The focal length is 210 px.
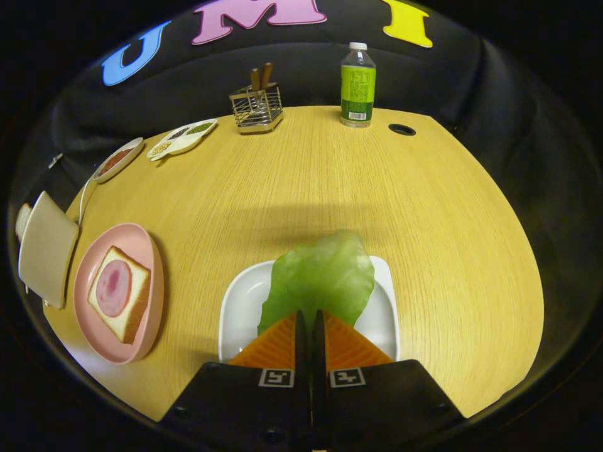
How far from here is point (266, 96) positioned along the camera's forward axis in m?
0.297

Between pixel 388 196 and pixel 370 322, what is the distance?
16.5 cm

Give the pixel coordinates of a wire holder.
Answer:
(257,108)

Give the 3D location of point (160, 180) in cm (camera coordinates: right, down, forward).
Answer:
(-26.8, -10.1, 31.6)

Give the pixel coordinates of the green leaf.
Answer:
(320, 282)

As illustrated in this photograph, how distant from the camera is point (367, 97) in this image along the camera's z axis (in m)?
0.292

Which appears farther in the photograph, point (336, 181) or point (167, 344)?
point (336, 181)

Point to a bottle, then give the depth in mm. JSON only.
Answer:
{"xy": [357, 85], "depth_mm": 268}

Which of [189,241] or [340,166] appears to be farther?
[340,166]

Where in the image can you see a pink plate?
(147, 250)

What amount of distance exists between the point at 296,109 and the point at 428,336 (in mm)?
574

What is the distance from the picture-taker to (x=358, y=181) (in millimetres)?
252

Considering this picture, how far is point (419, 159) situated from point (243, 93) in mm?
337

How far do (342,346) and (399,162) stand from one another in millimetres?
292

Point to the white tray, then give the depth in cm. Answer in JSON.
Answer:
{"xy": [386, 313], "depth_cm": 13.9}

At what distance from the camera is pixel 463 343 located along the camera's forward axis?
0.350ft

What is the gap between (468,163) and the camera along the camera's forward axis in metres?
0.272

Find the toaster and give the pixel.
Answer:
(46, 248)

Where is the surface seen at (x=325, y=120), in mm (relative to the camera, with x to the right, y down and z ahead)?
(49, -264, 393)

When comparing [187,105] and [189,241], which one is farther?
[187,105]

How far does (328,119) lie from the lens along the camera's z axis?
0.396m

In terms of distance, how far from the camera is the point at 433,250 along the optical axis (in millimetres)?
175

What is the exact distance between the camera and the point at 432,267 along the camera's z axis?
16.3 centimetres
